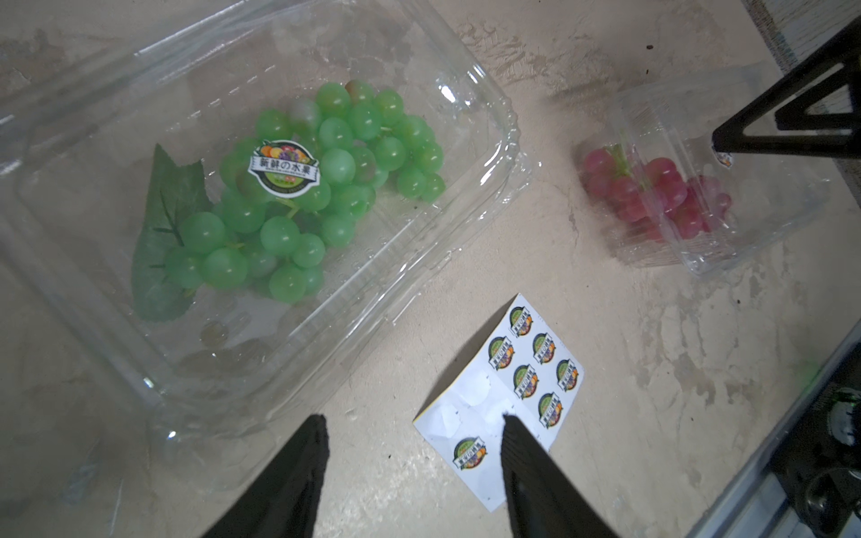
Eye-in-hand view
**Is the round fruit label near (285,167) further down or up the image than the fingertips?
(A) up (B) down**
A

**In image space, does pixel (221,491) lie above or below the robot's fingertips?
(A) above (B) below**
B

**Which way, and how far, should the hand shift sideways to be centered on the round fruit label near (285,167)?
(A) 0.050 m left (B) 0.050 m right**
A

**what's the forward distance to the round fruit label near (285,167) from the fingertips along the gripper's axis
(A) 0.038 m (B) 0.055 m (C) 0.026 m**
B

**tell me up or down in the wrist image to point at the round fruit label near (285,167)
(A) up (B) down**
A

